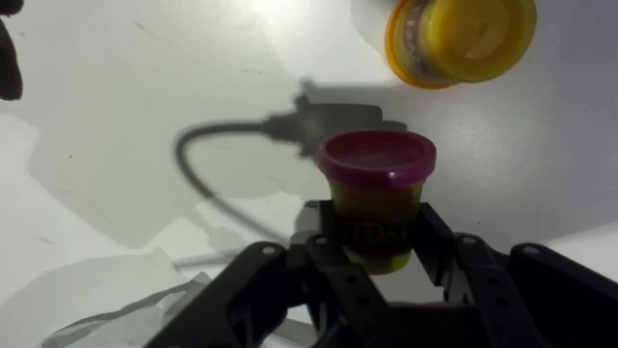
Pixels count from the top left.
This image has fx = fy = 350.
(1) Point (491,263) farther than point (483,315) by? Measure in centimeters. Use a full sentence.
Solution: The additional distance from the camera to point (491,263), beyond point (483,315), is 2.7 cm.
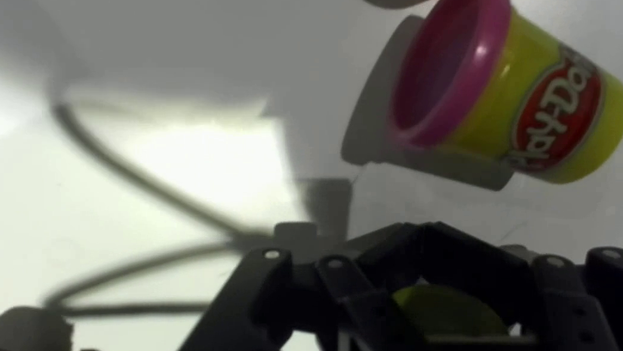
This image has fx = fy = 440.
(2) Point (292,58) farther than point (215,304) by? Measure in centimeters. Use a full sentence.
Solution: The additional distance from the camera to point (292,58), beyond point (215,304), is 4.5 cm.
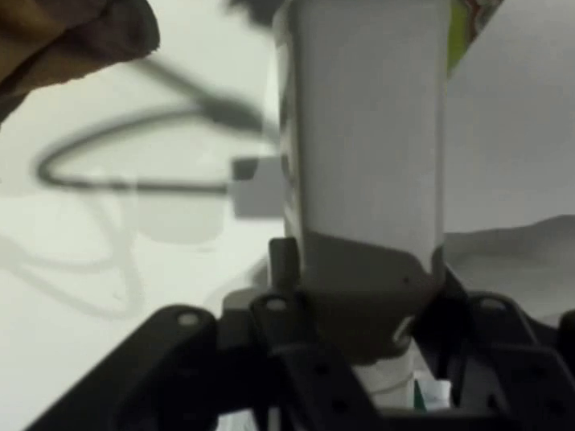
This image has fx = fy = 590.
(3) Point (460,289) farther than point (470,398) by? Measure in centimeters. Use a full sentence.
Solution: The additional distance from the camera to point (460,289), beyond point (470,398), is 2.2 cm.
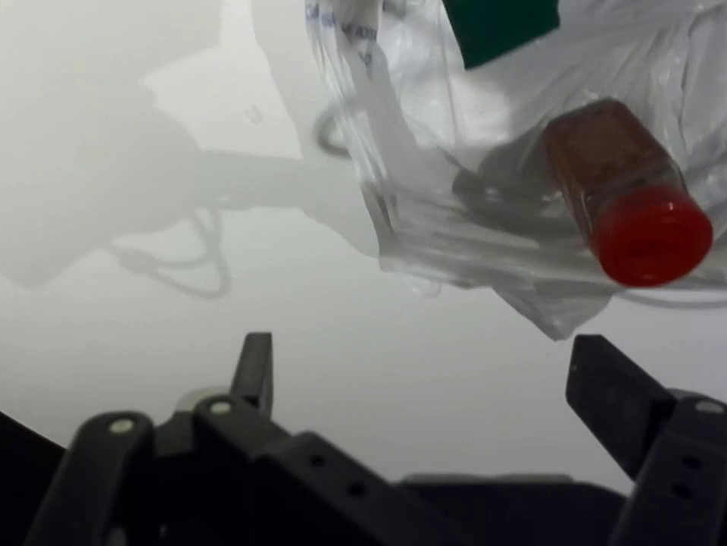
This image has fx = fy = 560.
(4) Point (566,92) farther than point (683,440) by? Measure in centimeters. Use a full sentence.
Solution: The additional distance from the camera to point (566,92), beyond point (683,440), is 21.2 cm.
